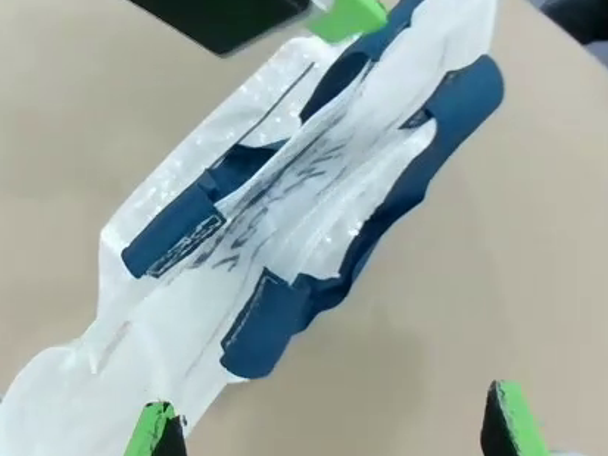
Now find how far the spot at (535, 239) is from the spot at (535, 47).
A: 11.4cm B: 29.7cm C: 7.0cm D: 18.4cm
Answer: D
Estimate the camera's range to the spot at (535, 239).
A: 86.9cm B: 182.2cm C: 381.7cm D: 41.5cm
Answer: D
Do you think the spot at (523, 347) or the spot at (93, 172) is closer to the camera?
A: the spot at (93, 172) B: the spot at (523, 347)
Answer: B
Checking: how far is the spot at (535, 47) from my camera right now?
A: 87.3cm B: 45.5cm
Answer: B
